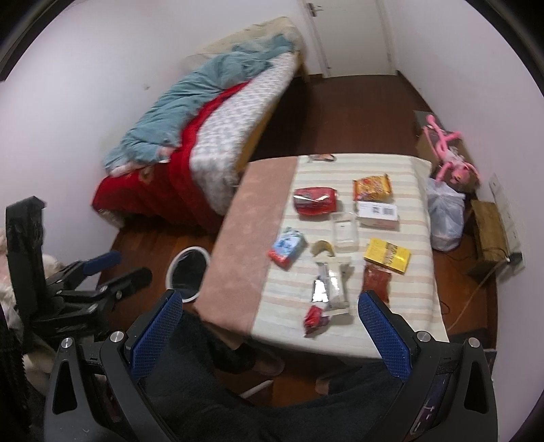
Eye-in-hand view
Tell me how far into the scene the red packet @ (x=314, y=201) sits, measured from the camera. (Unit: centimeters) 50.0 cm
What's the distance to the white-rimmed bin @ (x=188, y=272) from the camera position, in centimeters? 93.5 cm
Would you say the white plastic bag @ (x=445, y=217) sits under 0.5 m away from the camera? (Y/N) N
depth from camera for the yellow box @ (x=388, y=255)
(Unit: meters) 0.407 m
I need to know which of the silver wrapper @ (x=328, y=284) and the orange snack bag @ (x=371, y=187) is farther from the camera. The orange snack bag
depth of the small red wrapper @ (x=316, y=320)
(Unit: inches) 14.7 in
